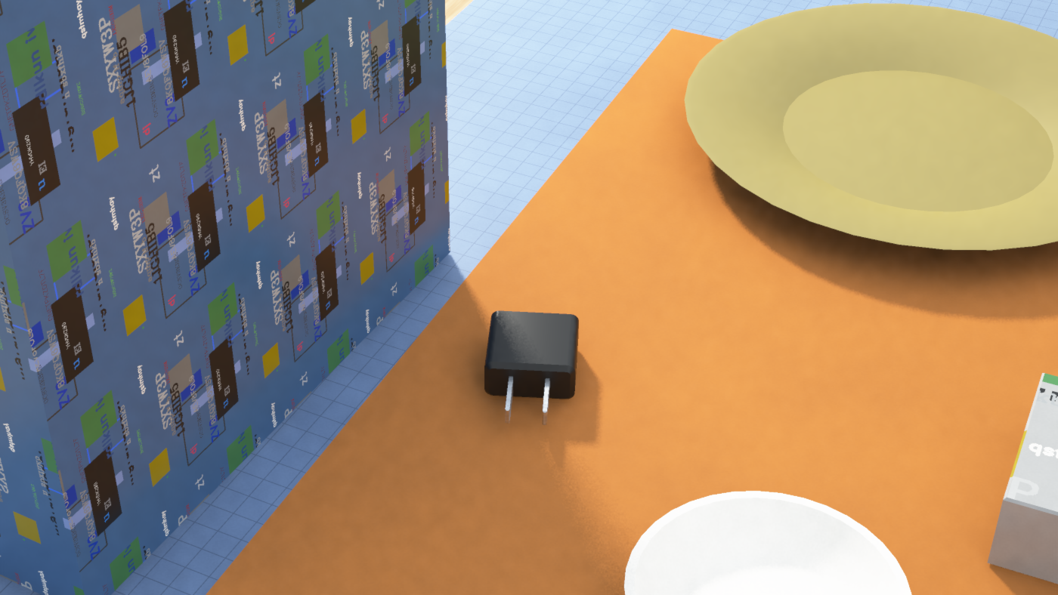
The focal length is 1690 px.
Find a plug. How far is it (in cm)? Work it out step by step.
Position in the image: (531, 356)
Endpoints: (484, 365), (576, 370)
Apparent size = √((576 − 484)² + (370 − 365)²) = 92 px
Physical size ≈ 3.2 cm
Distance from the camera = focal length × physical size / apparent size = 1690 × 3.2 / 92 = 58.8 cm
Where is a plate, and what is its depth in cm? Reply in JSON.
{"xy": [889, 122], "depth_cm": 73.9}
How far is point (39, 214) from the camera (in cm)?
43.5
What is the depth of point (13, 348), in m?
0.453
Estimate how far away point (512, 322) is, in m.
0.605
